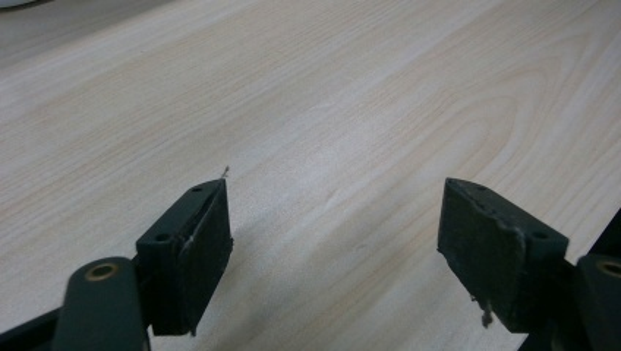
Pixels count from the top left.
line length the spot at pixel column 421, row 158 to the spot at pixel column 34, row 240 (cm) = 14.9
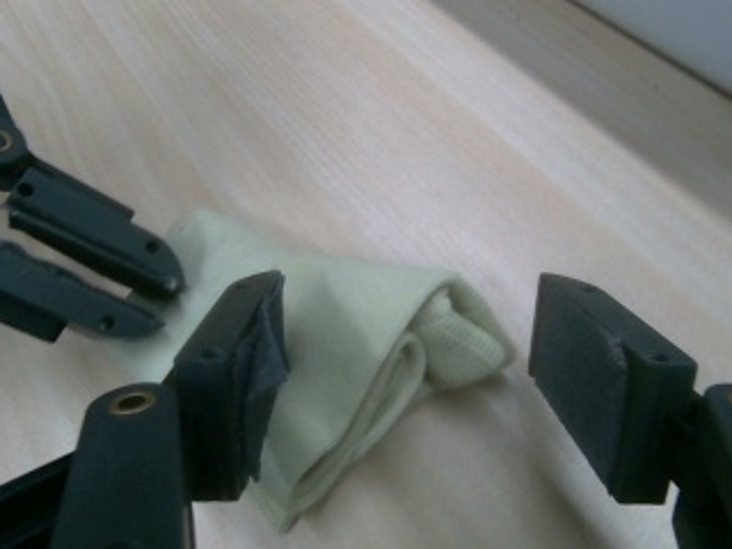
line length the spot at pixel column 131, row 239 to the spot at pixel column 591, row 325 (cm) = 9.5
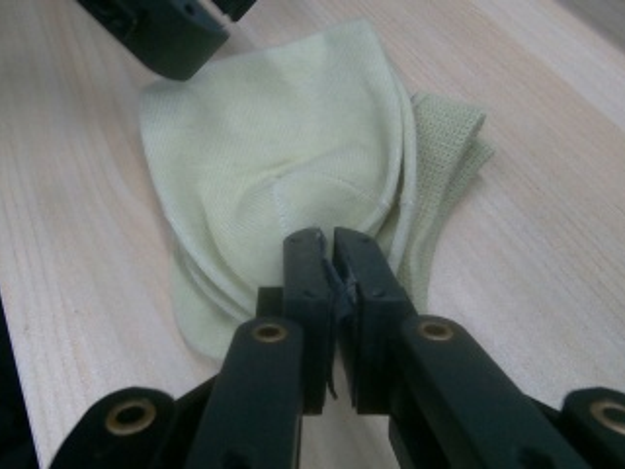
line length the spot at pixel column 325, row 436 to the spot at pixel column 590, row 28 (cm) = 15.9
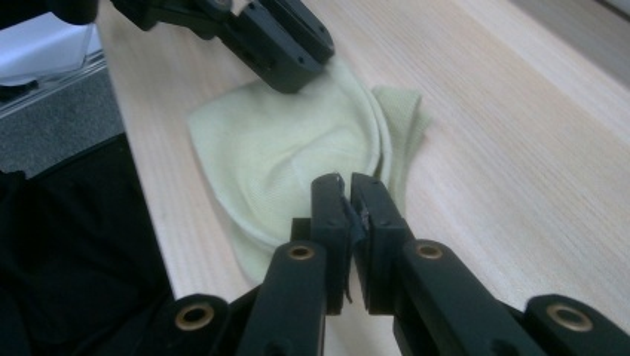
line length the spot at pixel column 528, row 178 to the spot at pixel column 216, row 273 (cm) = 13.3
